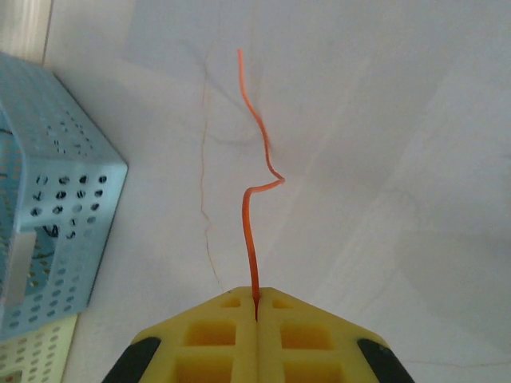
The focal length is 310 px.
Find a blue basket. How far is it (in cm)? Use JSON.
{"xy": [48, 240], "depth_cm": 27.0}
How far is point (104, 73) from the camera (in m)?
0.32
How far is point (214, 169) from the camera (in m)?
0.21
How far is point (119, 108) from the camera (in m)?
0.30
